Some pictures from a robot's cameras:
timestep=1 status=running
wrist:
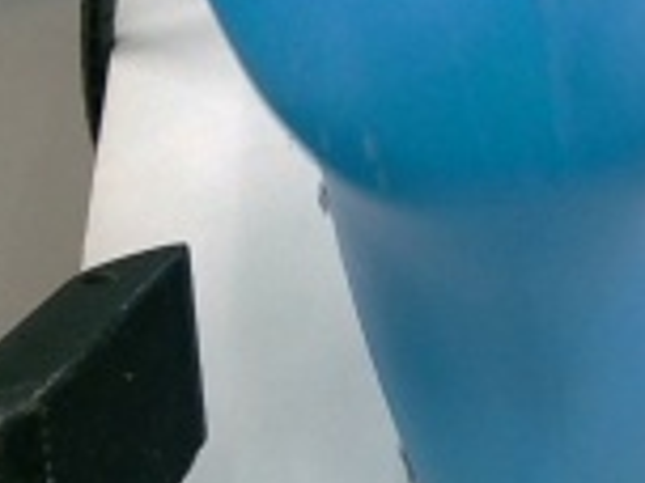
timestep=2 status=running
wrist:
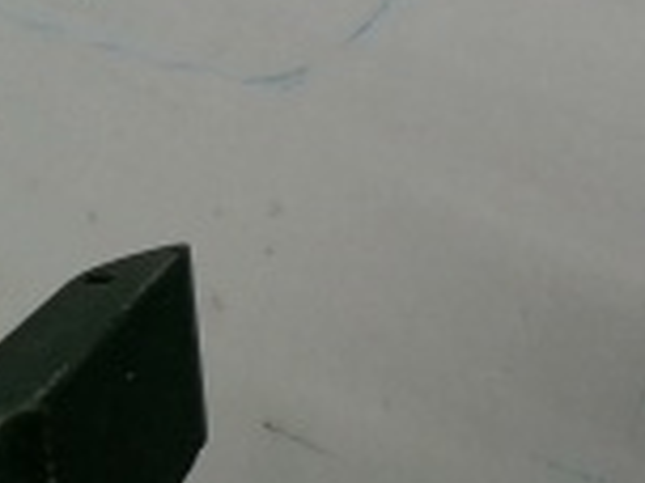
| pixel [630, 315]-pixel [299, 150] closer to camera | Pixel [630, 315]. |
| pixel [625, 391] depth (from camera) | 156 mm. |
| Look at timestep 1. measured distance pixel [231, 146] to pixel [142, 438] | 192 mm. |
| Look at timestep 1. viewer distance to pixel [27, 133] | 1237 mm. |
